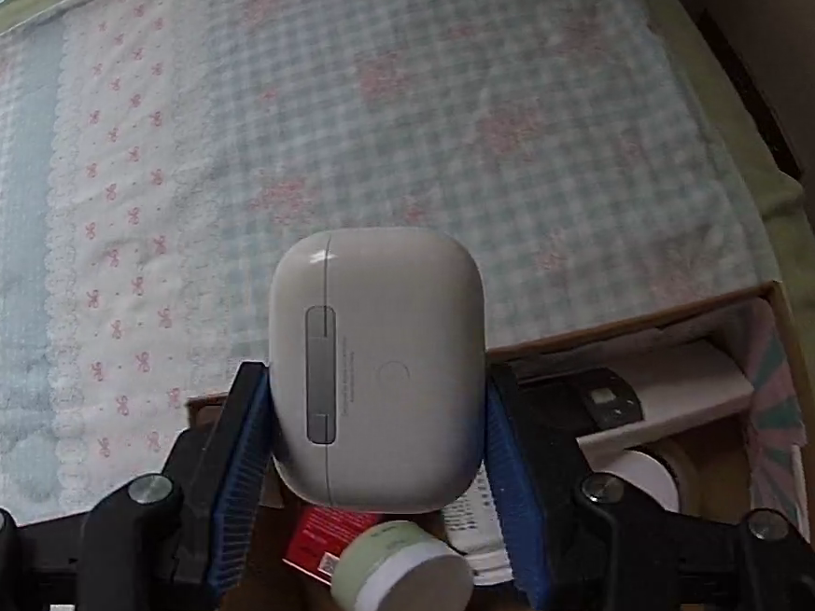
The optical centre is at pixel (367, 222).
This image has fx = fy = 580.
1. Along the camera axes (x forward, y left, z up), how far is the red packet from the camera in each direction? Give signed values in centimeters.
29.3, 2.5, -17.3
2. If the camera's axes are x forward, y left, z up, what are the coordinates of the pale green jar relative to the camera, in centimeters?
25.1, -1.6, -17.5
